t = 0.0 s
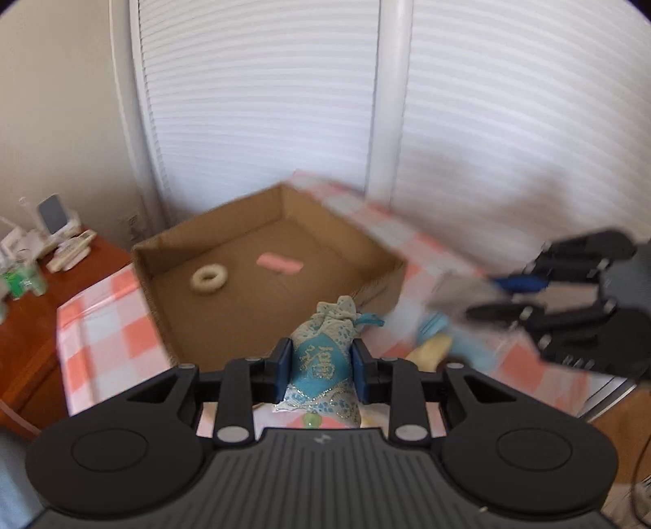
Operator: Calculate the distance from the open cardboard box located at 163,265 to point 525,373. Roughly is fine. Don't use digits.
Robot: four hundred ninety millimetres
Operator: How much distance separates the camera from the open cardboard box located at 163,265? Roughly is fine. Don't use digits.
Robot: three hundred eighty-five millimetres
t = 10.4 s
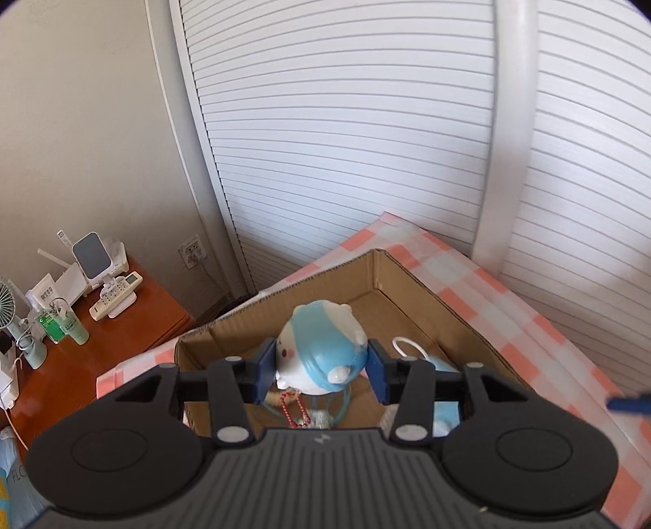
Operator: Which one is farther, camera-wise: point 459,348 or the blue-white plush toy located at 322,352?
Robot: point 459,348
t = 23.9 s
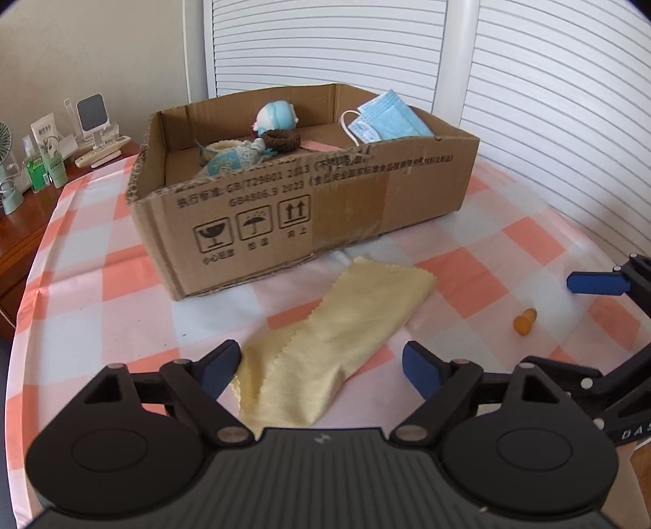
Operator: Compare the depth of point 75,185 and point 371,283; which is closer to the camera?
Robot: point 371,283
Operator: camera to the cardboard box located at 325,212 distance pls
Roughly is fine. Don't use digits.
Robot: one hundred eighty-six millimetres
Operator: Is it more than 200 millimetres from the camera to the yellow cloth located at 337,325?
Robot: no
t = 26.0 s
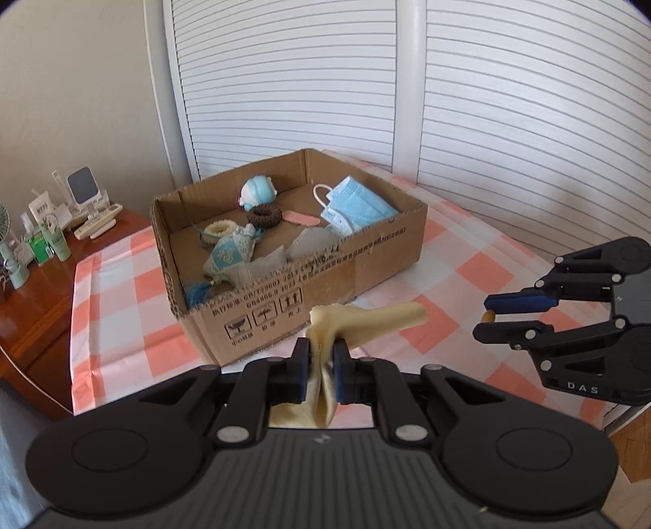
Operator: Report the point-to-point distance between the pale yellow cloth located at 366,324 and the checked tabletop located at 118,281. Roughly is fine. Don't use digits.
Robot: three hundred forty-seven millimetres
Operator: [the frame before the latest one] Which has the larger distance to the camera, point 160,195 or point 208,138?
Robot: point 208,138
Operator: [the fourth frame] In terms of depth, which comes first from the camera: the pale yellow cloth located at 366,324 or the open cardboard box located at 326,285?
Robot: the pale yellow cloth
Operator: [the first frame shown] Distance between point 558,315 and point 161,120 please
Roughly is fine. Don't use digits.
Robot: nine hundred eighty-three millimetres
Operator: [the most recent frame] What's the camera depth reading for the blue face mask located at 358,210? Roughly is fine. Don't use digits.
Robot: two hundred ninety-six millimetres
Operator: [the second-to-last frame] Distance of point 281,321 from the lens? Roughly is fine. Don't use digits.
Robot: one hundred seventy-seven millimetres
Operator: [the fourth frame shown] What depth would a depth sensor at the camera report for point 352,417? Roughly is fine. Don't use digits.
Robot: two hundred fifteen millimetres
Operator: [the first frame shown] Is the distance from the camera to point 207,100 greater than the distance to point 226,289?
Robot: yes
